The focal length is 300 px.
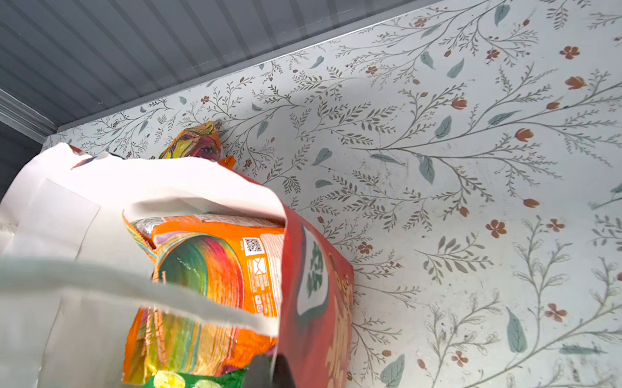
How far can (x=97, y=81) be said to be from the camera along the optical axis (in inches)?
23.66

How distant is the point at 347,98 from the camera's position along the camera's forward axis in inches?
17.51

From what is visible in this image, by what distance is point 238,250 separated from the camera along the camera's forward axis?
4.75 inches

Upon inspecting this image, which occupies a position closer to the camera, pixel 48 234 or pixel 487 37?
pixel 48 234

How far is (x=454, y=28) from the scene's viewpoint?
0.437 meters

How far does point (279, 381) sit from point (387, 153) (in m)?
0.345

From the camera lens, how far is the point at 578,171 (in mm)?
327

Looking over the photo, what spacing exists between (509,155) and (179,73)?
589 mm

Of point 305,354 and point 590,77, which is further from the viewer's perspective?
point 590,77

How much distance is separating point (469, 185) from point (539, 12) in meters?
0.232

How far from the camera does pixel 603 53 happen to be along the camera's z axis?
0.367 metres

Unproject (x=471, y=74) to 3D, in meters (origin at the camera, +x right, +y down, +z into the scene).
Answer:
(0.195, -0.138, 0.403)

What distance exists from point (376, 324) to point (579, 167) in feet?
0.802

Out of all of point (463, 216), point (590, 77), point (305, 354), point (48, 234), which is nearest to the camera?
point (305, 354)

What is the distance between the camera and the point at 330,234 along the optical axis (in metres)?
0.370

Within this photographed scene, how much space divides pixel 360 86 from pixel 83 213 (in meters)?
0.385

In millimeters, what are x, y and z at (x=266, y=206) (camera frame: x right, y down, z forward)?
(-19, 5, 123)

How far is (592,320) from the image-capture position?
0.915 feet

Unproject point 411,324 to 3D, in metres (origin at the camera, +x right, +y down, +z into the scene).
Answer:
(0.097, 0.123, 0.310)

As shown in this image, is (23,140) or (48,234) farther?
(23,140)

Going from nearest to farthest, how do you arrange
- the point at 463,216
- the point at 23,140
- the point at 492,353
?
1. the point at 492,353
2. the point at 463,216
3. the point at 23,140

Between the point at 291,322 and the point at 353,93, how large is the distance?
1.313 ft

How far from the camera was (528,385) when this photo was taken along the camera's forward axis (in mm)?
271
